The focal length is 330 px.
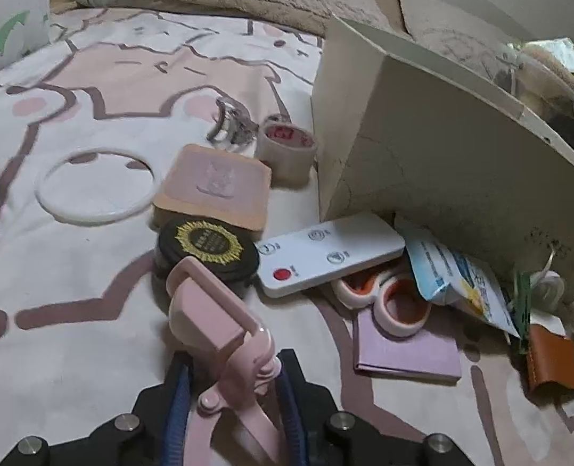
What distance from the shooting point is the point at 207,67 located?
0.382m

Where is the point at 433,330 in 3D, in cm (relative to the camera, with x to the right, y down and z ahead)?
(8.4, 5.1, 16.4)

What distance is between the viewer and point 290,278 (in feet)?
0.500

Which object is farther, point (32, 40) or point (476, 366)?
point (32, 40)

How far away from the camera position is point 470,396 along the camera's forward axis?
143mm

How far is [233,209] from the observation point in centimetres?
18.0

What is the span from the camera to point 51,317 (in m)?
0.109

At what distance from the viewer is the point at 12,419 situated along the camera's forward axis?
72 millimetres

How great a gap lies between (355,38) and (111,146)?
18.8 centimetres

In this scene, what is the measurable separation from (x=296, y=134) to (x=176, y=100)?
0.137 metres

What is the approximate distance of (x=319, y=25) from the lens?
71.7 centimetres

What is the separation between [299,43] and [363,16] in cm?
31.9

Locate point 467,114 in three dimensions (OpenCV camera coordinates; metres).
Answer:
(0.098, -0.065, 0.148)

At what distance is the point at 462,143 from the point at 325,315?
12.2 cm

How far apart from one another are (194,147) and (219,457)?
0.190 meters

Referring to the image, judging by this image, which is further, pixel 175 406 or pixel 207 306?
pixel 207 306

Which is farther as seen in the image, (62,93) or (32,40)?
(32,40)

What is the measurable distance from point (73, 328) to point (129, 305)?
0.028 meters

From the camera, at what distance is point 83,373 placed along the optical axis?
9.9 centimetres

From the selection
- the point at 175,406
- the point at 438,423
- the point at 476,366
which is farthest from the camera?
the point at 476,366

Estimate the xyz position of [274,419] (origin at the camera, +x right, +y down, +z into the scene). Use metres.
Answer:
(-0.002, 0.066, 0.102)

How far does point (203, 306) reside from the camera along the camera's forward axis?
101 mm

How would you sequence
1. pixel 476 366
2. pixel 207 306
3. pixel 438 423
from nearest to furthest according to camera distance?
pixel 207 306 < pixel 438 423 < pixel 476 366
